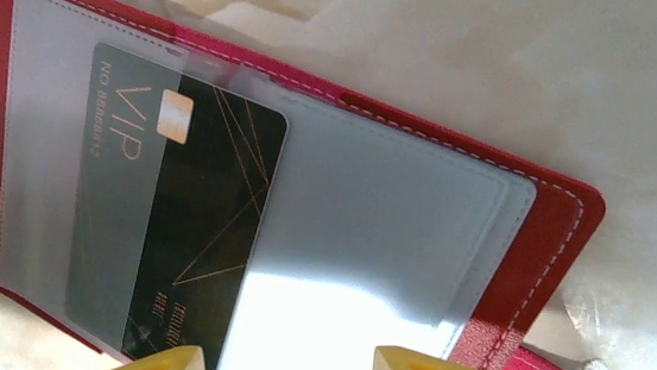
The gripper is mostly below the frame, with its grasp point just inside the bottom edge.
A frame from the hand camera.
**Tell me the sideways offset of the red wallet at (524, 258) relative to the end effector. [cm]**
Right: 4.9 centimeters.

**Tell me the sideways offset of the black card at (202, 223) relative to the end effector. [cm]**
Left: 2.1 centimeters.

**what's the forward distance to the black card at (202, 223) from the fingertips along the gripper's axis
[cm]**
3.1 centimeters.

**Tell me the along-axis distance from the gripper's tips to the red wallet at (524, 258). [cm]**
1.2 centimeters.

